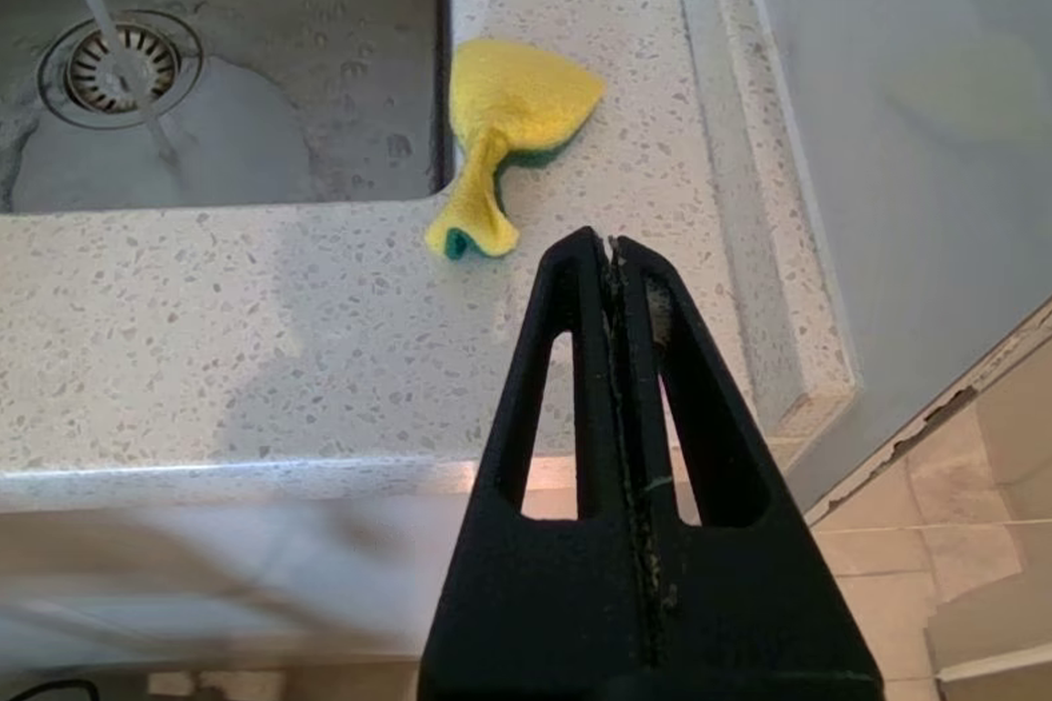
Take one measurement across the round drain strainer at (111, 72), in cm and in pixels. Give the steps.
True span ≈ 11.5 cm
Edges: (40, 92), (200, 49)
Span in pixels = sqrt((200 - 40)^2 + (92 - 49)^2) = 166 px
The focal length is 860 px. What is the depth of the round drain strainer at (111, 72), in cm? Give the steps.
Depth = focal length * true span / span in pixels = 860 * 11.5 / 166 = 59.6 cm
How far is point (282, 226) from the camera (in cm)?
28.4
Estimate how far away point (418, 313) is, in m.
0.273
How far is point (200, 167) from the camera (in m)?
0.582
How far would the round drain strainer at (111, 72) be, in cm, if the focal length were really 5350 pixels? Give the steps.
Depth = focal length * true span / span in pixels = 5350 * 11.5 / 166 = 370.6 cm
